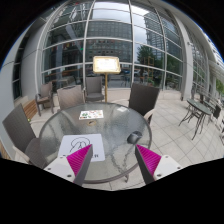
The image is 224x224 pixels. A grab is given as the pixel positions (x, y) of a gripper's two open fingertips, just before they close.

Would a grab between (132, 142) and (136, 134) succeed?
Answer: No

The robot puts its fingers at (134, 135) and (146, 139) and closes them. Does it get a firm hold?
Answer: No

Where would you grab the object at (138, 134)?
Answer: [[127, 135], [139, 141]]

